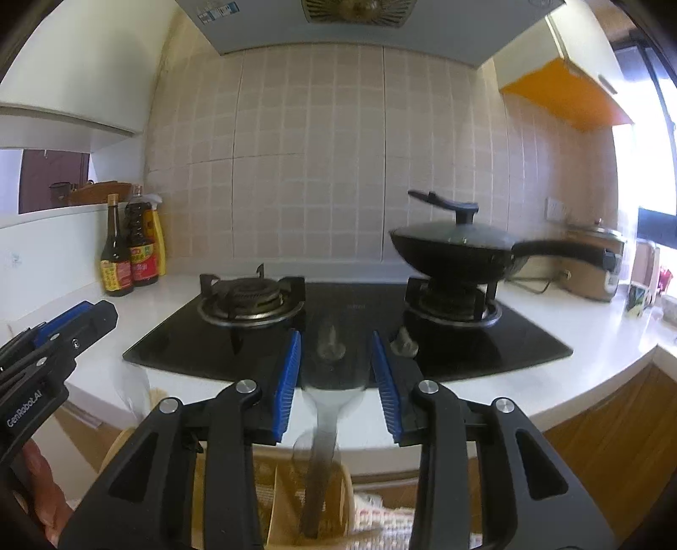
Q1. Check: point <485, 215> nearer than 200 centimeters to camera? Yes or no?
A1. yes

Q2. Now find how far point <485, 215> is from point <323, 93>. Answer in a sentence.
A2. It's about 63.7 centimeters.

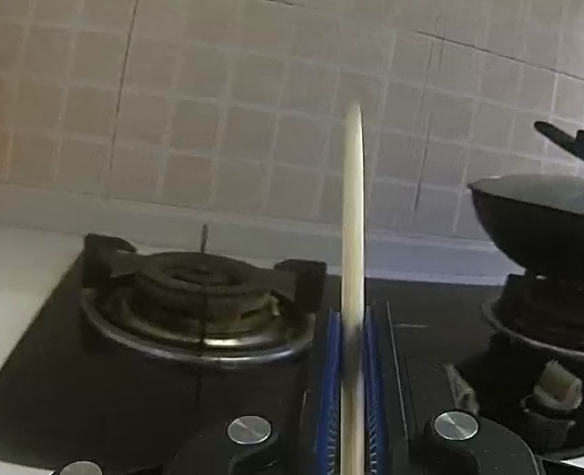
Q3. Check: point <389, 29> nearer than 45 centimeters to camera? Yes or no?
A3. no

Q4. Now find how far point <314, 125> is from point <459, 441>. Answer in a sentence.
A4. It's about 70.9 centimeters.

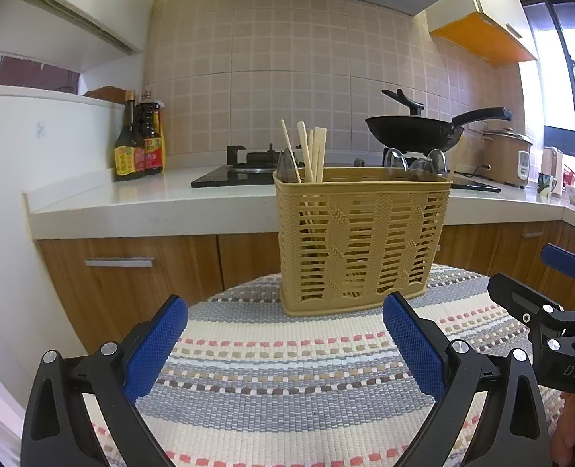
Q5. Check: the woven cloth at <286, 363> nearer than 10 centimeters to camera? Yes or no?
A5. no

Q6. Now find how far point <189, 291> is from the woven cloth at <286, 363>. Answer in a sentence.
A6. It's about 23.0 centimeters.

